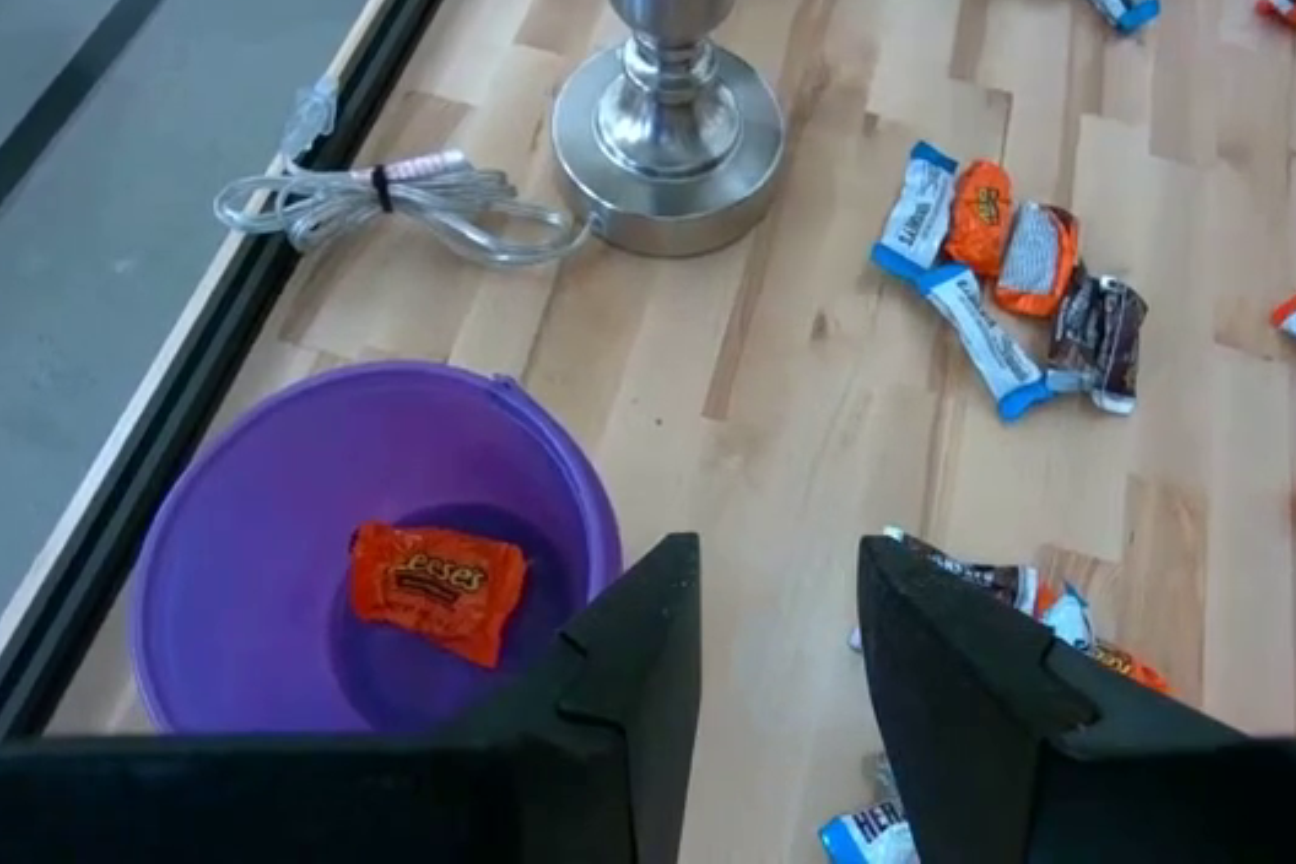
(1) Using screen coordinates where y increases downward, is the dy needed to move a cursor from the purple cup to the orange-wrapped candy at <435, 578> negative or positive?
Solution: Positive.
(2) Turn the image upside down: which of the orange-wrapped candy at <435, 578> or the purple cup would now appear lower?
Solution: The purple cup.
